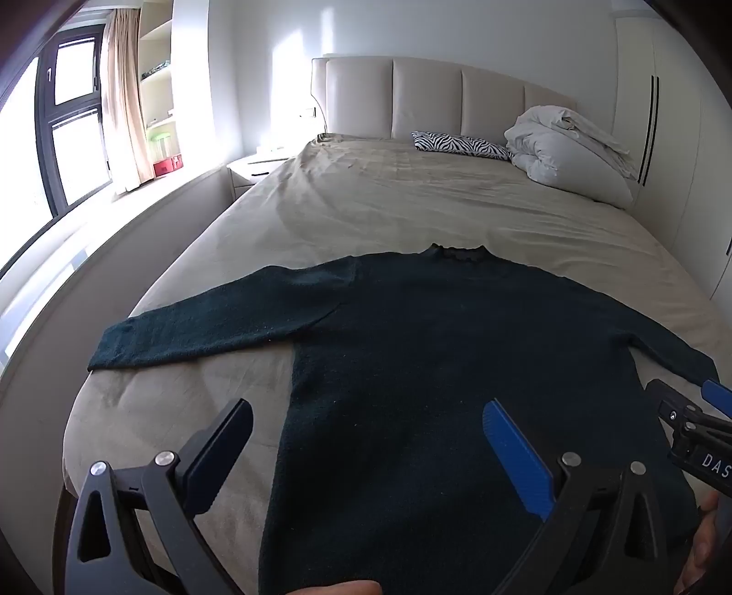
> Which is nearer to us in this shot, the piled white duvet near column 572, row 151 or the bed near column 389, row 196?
Pretty sure it's the bed.
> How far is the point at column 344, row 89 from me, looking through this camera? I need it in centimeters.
It's about 149.7 cm away.
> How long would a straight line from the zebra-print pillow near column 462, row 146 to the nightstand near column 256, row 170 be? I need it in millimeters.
I'd say 1375 mm.
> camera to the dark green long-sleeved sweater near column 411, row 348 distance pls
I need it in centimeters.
Estimated at 31.0 cm.
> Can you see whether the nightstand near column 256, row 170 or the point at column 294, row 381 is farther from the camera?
The nightstand near column 256, row 170 is deeper.
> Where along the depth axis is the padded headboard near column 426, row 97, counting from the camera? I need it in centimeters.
I'd say 145.3 cm.
